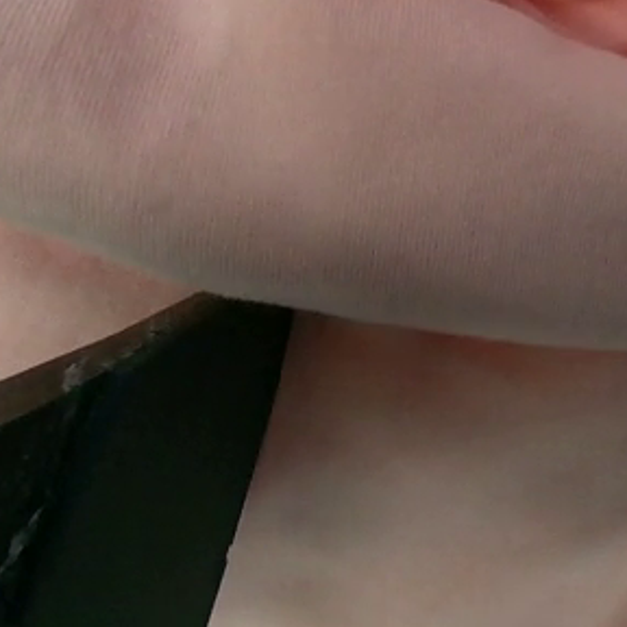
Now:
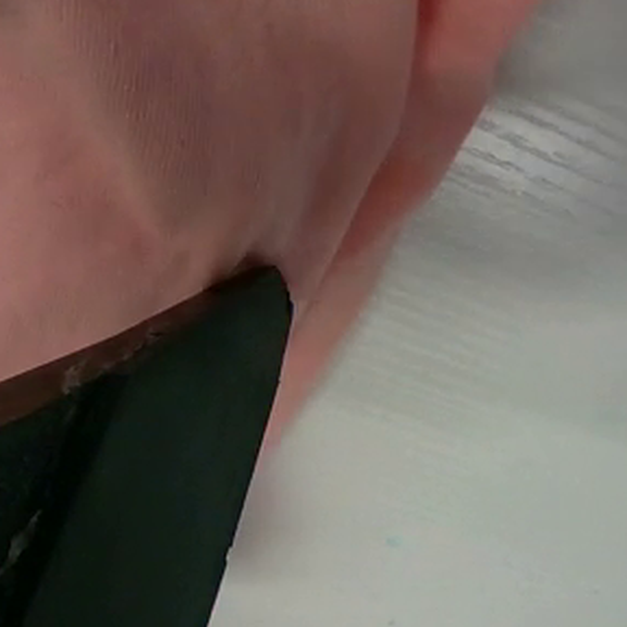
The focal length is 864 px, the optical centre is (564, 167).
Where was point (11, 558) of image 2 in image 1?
on the gripper
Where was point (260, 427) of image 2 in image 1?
on the gripper
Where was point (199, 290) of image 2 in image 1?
on the gripper
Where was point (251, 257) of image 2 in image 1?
moved
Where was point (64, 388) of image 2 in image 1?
on the gripper
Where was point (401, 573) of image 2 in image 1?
out of view
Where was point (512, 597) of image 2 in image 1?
out of view
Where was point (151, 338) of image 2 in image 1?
on the gripper
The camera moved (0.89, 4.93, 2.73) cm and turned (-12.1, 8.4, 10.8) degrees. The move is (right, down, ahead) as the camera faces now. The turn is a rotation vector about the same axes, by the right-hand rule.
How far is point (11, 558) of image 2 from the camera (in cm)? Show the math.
In image 1: it moves with the camera, so can't triangulate
Estimated depth: about 7.5 cm
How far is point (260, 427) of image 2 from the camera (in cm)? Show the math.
In image 1: it moves with the camera, so can't triangulate
Estimated depth: about 13.5 cm
